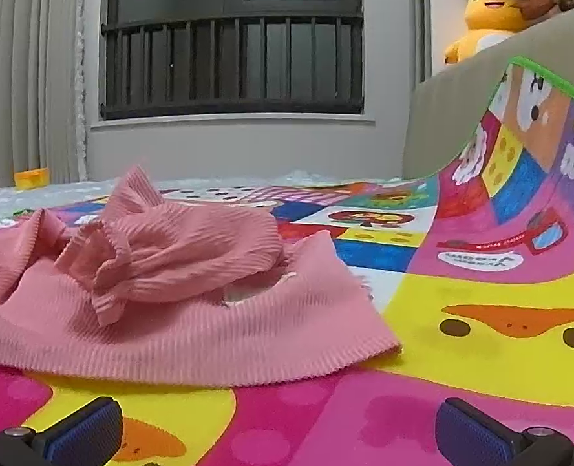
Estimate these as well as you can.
From where the picture was taken, the yellow duck plush near x=488, y=19 is about 1.25 m away.
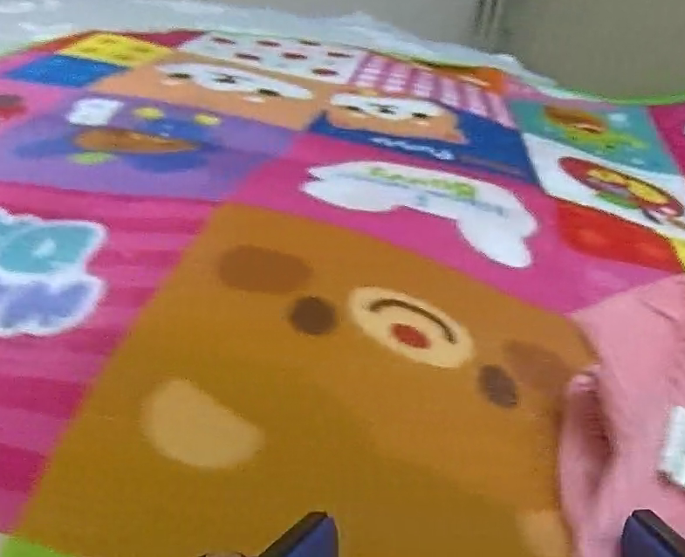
From where the picture was taken, the point at x=130, y=13 is about 0.85 m away.
